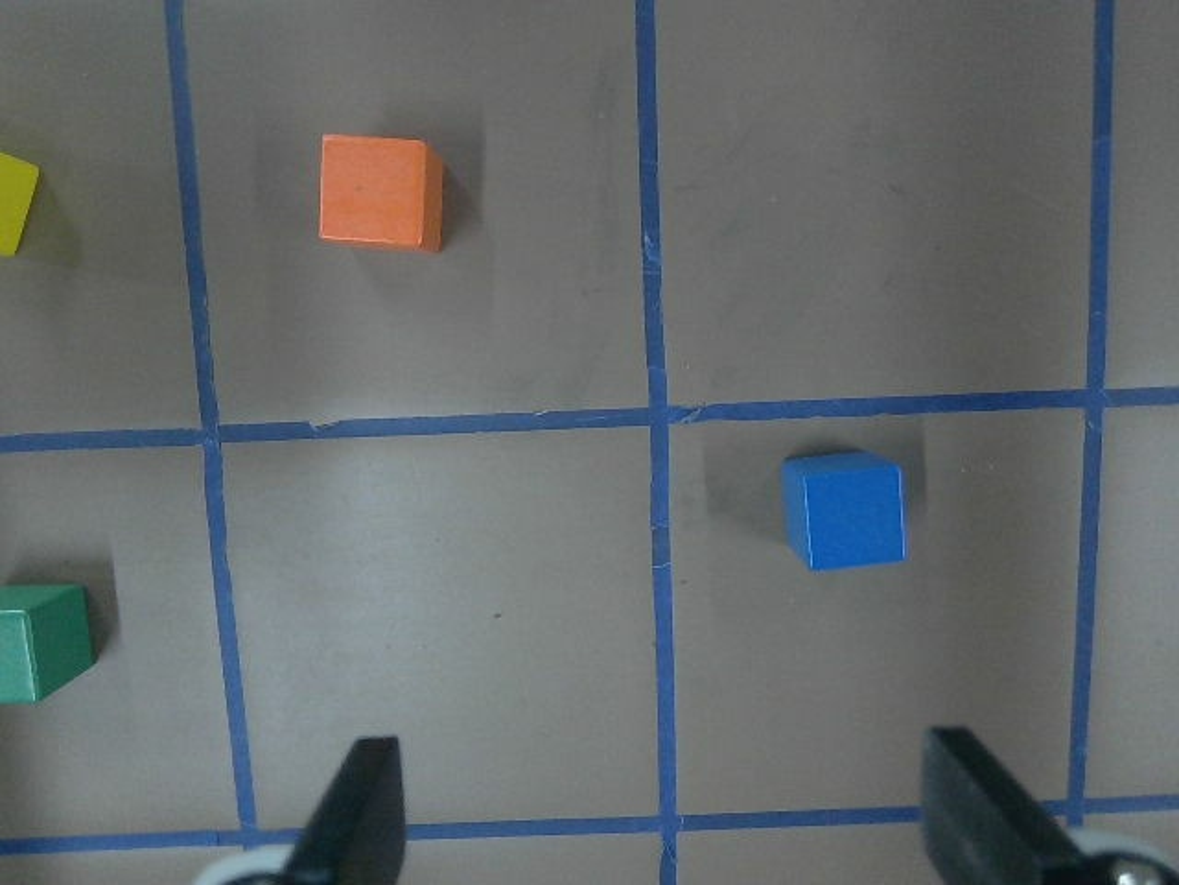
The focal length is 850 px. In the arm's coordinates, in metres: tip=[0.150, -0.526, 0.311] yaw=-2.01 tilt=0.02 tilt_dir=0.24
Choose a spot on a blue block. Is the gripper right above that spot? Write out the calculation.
Blue block: at (840, 498)
Where the gripper would land: (624, 503)
Offset right in the image ≈ 0.106 m
Offset up in the image ≈ 0.008 m
Image right, in the arm's axes = (cos(yaw), sin(yaw)) = (cos(-2.01), sin(-2.01)) = (-0.425, -0.905)
Image up, in the arm's axes = (-sin(yaw), cos(yaw)) = (0.905, -0.425)
Move = offset right × image right + offset up × image up = 0.106 × (-0.425, -0.905) + 0.008 × (0.905, -0.425) = (-0.038, -0.099) m
Goal = tip + move = (0.150, -0.526) + (-0.038, -0.099) = (0.112, -0.625) m
Length of the move = √((-0.038)² + (-0.099)²) = 0.106 m
Lined up (within 0.02 m)? 0.106 ≥ 0.02, so no
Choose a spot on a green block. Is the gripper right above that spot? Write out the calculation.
Green block: at (46, 649)
Where the gripper would land: (624, 503)
Offset right in the image ≈ -0.305 m
Offset up in the image ≈ -0.068 m
Image right, in the arm's axes = (cos(yaw), sin(yaw)) = (cos(-2.01), sin(-2.01)) = (-0.425, -0.905)
Image up, in the arm's axes = (-sin(yaw), cos(yaw)) = (0.905, -0.425)
Move = offset right × image right + offset up × image up = -0.305 × (-0.425, -0.905) + (-0.068) × (0.905, -0.425) = (0.068, 0.305) m
Goal = tip + move = (0.150, -0.526) + (0.068, 0.305) = (0.218, -0.221) m
Length of the move = √(0.068² + 0.305²) = 0.312 m
Lined up (within 0.02 m)? 0.312 ≥ 0.02, so no
